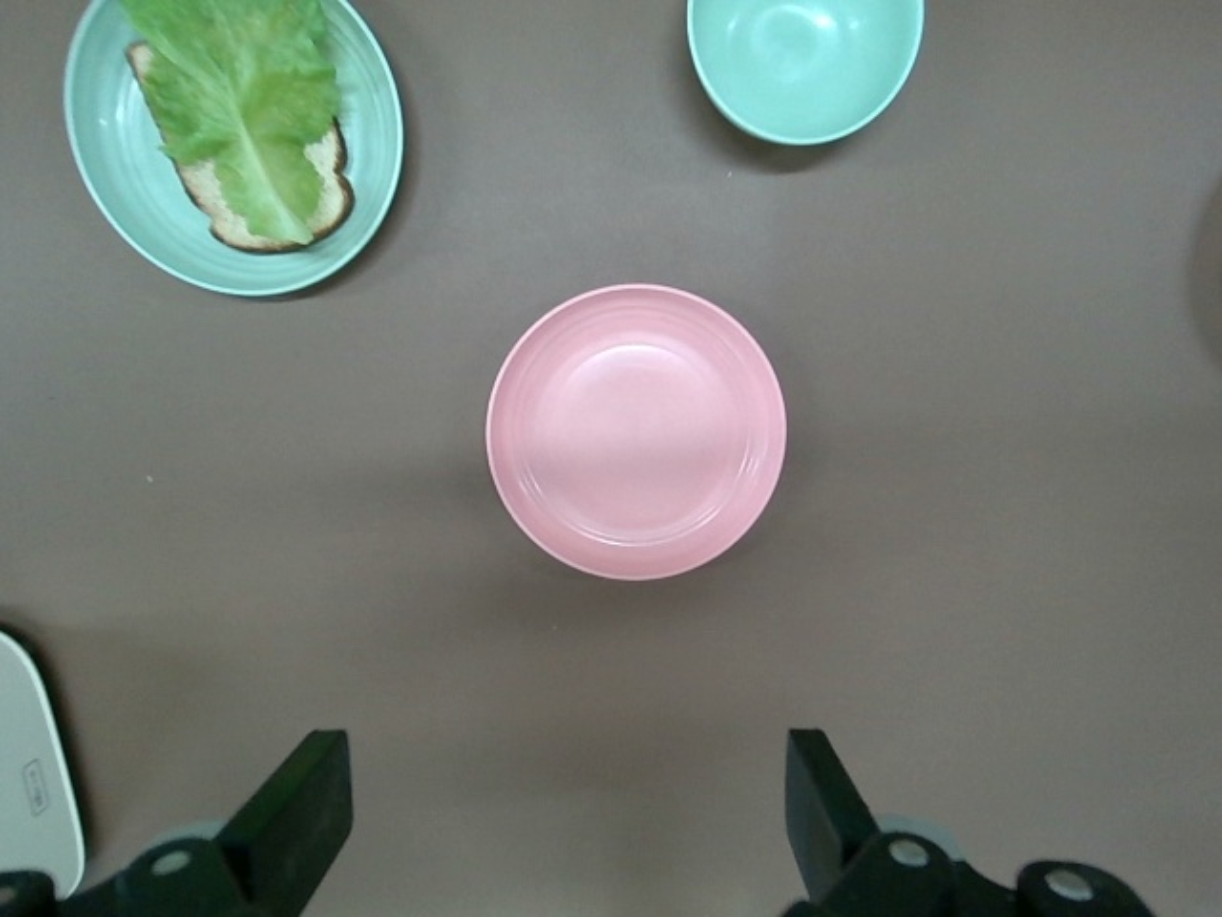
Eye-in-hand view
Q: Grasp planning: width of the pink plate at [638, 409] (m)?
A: 0.198 meters.
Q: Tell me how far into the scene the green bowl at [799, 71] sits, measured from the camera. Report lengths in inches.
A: 18.0 inches.
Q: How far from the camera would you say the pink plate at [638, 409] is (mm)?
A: 510 millimeters.
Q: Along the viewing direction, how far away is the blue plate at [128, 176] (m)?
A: 0.459 meters.
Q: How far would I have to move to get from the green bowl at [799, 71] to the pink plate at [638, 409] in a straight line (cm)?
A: 23.5 centimeters.
